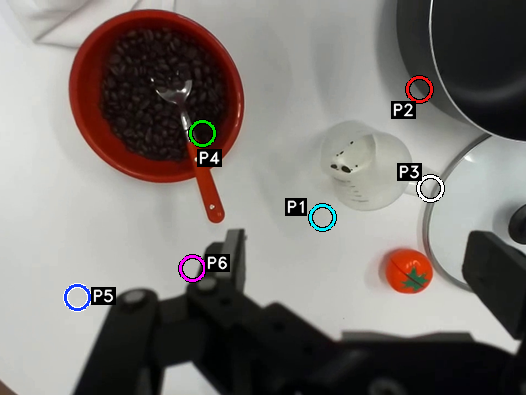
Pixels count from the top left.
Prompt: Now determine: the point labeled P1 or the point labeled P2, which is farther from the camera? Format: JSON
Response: {"value": "point labeled P1"}

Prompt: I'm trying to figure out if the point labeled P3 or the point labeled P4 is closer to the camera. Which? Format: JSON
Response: {"value": "point labeled P4"}

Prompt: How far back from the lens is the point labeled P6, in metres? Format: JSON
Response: {"value_m": 0.531}

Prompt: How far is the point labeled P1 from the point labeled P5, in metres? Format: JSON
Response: {"value_m": 0.337}

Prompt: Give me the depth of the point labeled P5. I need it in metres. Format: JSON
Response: {"value_m": 0.536}

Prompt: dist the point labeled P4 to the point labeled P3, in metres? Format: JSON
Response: {"value_m": 0.295}

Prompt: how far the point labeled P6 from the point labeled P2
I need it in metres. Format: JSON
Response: {"value_m": 0.349}

